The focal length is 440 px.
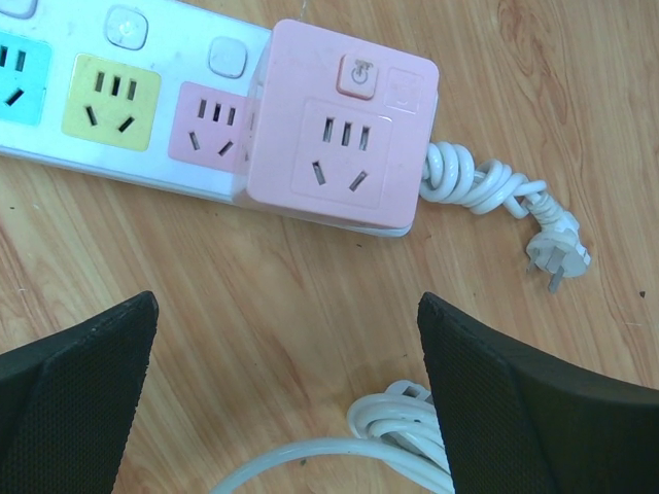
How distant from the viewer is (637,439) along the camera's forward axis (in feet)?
0.175

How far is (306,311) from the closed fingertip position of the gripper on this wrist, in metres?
0.090

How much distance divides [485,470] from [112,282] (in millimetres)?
179

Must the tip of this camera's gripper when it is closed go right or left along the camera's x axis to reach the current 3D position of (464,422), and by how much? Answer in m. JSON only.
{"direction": "right", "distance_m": 0.047}

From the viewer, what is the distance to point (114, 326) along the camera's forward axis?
0.373ft

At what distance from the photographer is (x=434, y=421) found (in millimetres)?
212

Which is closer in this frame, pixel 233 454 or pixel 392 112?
pixel 392 112

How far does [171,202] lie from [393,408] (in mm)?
146

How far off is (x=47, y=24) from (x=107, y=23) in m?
0.022

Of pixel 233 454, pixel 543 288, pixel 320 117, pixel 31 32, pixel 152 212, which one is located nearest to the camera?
pixel 320 117

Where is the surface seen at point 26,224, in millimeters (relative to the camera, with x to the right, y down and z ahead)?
(-139, -10, 194)

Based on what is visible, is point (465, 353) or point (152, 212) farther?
point (152, 212)

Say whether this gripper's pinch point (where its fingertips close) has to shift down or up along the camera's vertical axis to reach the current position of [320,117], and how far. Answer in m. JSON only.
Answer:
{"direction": "up", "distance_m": 0.060}

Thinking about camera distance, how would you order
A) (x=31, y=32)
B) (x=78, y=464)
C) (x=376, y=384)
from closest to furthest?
(x=78, y=464) < (x=31, y=32) < (x=376, y=384)

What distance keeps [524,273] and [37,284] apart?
0.267 metres

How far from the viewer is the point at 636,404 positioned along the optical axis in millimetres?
55

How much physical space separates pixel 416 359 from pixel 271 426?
9.0 cm

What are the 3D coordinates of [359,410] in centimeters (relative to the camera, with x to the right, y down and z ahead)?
(1.5, 8.2, 22.3)

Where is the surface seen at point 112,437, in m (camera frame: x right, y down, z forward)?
(-0.057, 0.050, 0.112)

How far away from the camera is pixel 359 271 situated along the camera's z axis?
24.5 centimetres

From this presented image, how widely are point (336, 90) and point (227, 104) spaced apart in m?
0.066

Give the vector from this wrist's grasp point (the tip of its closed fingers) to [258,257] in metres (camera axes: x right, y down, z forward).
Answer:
(-0.022, -0.013, 0.079)

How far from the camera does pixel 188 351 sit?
0.220 metres

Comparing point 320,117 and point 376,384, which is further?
point 376,384

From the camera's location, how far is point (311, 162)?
0.142m

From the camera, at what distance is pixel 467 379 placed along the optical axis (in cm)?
10.6

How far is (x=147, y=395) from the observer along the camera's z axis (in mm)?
216
